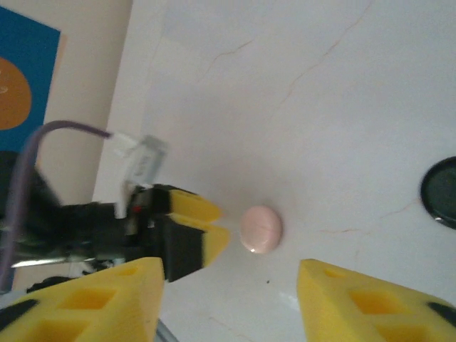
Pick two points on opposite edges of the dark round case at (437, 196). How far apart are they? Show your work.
True span ≈ 4.0 cm
Edges: (437, 162), (437, 221)
Span in the image = 221 - 162 = 59 px
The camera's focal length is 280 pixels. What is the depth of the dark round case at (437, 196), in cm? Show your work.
Distance from the camera = focal length * true span / span in the image = 280 * 4.0 / 59 = 19.0 cm
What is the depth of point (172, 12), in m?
0.537
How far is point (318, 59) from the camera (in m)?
0.286
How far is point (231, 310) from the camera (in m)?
0.325
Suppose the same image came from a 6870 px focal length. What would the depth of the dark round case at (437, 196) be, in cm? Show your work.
Distance from the camera = focal length * true span / span in the image = 6870 * 4.0 / 59 = 465.8 cm
